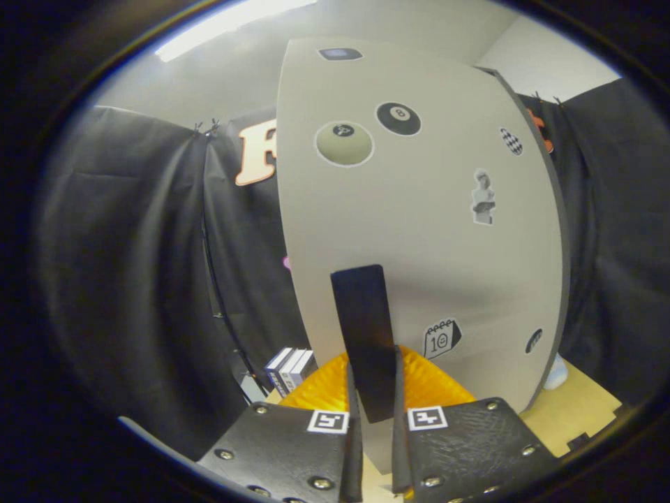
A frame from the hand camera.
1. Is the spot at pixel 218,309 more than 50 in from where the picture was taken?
nope
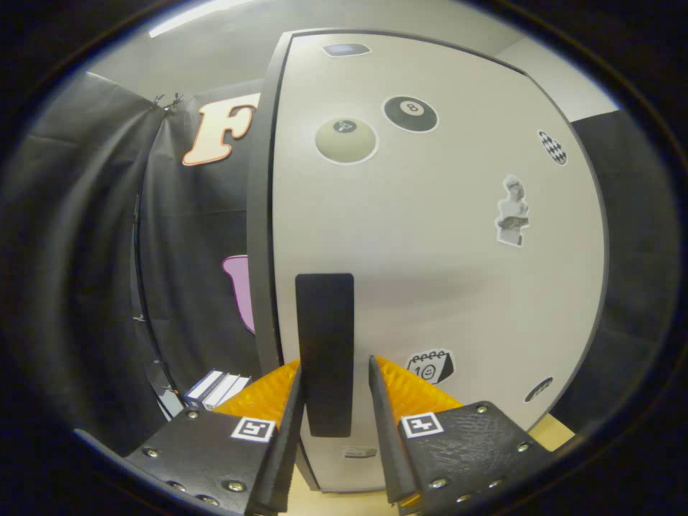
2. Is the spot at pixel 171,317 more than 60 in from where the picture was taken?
nope
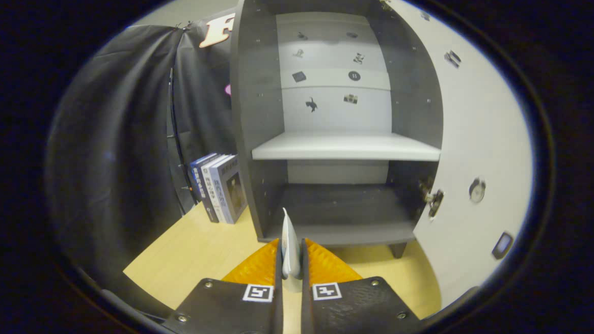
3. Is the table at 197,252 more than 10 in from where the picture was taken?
yep
